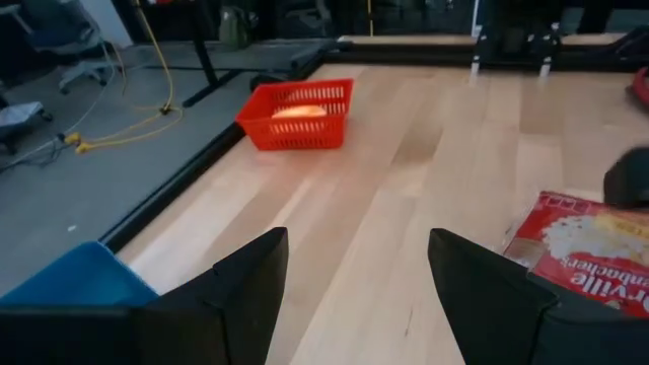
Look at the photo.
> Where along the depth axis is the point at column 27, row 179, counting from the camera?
2236 mm
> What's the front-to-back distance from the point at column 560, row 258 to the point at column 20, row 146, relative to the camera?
2419 mm
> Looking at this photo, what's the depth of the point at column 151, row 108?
2857 mm
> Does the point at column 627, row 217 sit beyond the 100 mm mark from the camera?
Yes
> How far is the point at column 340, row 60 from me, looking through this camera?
704 mm
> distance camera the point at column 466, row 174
379 mm
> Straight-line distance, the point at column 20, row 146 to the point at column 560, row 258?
3656 mm
